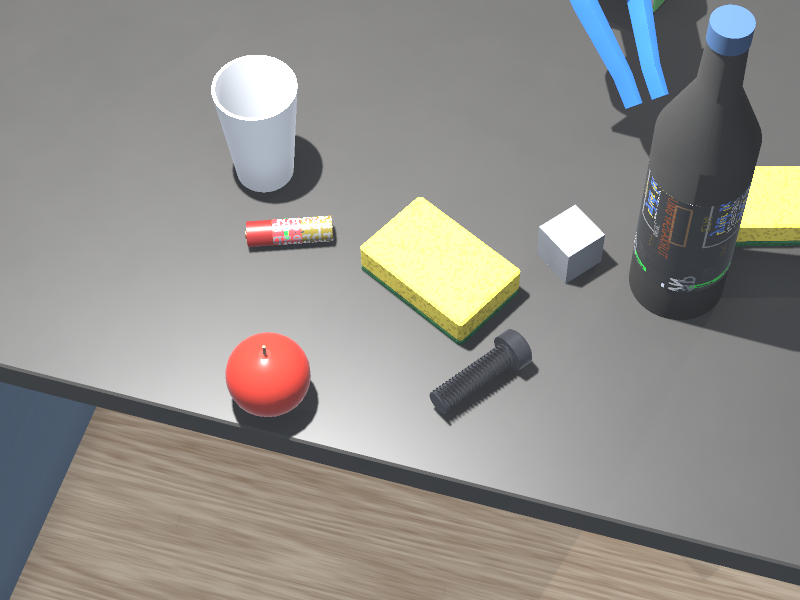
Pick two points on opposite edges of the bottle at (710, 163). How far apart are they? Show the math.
Actual size ≈ 7.5 cm
Edges: (651, 149), (753, 174)
Size in the image = √((753 − 651)² + (174 − 149)²) = 105 px
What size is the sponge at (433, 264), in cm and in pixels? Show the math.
Actual size ≈ 11.4 cm
Edges: (385, 226), (496, 313)
Size in the image = √((496 − 385)² + (313 − 226)²) = 141 px
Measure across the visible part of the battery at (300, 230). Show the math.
Actual size ≈ 7.0 cm
Edges: (245, 234), (332, 228)
Size in the image = √((332 − 245)² + (234 − 228)²) = 87 px
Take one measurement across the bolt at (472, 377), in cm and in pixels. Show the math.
Actual size ≈ 8.6 cm
Edges: (435, 405), (525, 340)
Size in the image = √((525 − 435)² + (405 − 340)²) = 111 px
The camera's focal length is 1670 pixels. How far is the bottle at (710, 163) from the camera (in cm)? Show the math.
Distance = focal length × actual size / size in the image = 1670 × 7.5 / 105 = 119.3 cm
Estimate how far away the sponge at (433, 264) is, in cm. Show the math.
Distance = focal length × actual size / size in the image = 1670 × 11.4 / 141 = 135.0 cm
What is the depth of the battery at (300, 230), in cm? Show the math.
Distance = focal length × actual size / size in the image = 1670 × 7.0 / 87 = 134.4 cm
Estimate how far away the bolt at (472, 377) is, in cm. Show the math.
Distance = focal length × actual size / size in the image = 1670 × 8.6 / 111 = 129.4 cm
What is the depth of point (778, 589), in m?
2.05
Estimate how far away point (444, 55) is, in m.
1.48
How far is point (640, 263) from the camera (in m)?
1.29
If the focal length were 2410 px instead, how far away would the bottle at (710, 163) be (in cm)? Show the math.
Distance = focal length × actual size / size in the image = 2410 × 7.5 / 105 = 172.1 cm
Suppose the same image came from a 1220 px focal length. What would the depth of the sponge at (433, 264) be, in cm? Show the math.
Distance = focal length × actual size / size in the image = 1220 × 11.4 / 141 = 98.6 cm
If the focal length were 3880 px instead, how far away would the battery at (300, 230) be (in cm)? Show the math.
Distance = focal length × actual size / size in the image = 3880 × 7.0 / 87 = 312.2 cm
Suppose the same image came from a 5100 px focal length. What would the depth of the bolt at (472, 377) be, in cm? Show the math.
Distance = focal length × actual size / size in the image = 5100 × 8.6 / 111 = 395.1 cm
